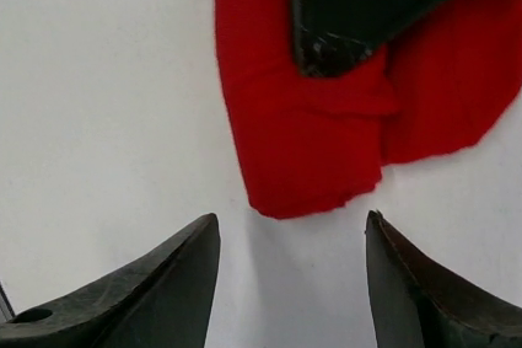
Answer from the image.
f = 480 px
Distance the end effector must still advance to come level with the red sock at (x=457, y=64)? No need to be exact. About 4 cm
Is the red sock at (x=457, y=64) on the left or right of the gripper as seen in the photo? Right
